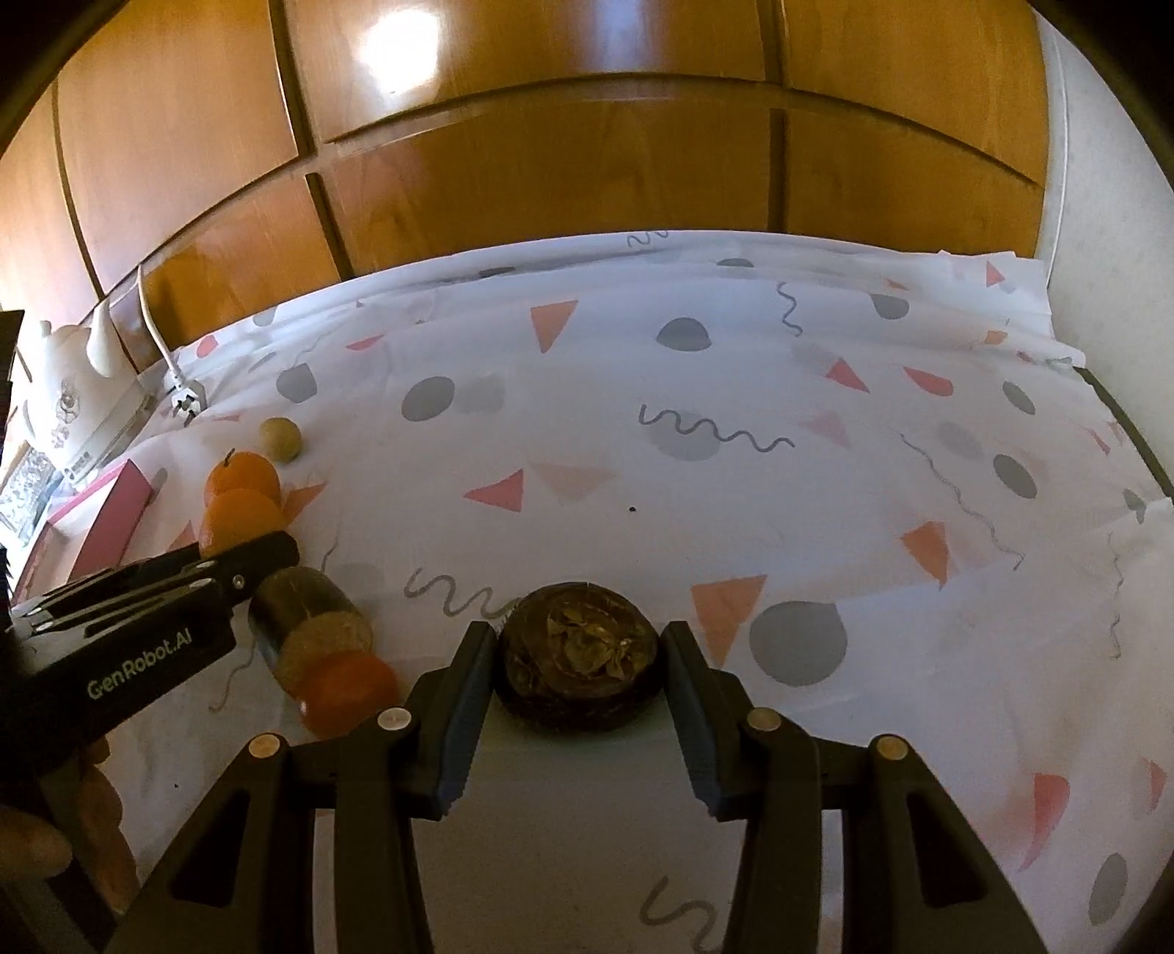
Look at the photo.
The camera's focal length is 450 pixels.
Looking at this photo, what's the depth of the small yellow fruit seen at <279, 432>?
[1] 0.350 m [2] 0.195 m
2
To pick up the dark brown round fruit seen at <580, 664>, how wide is it across?
[1] 0.041 m [2] 0.170 m [3] 0.020 m [4] 0.084 m
1
what is distance between the tomato seen at <348, 687> and the small yellow fruit seen at <279, 432>
[1] 0.250 m [2] 0.160 m [3] 0.391 m [4] 0.102 m
2
